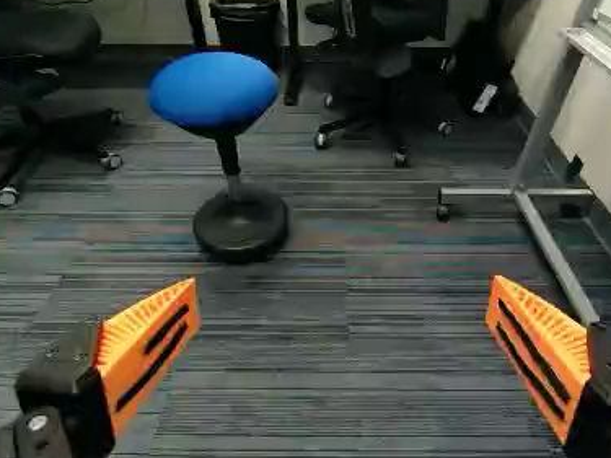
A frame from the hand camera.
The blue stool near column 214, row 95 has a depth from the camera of 917mm.
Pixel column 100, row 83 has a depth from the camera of 2277mm.
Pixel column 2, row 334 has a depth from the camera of 1170mm.
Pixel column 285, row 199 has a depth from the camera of 1525mm.
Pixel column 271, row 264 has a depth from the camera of 1300mm.
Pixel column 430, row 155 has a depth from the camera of 1695mm.
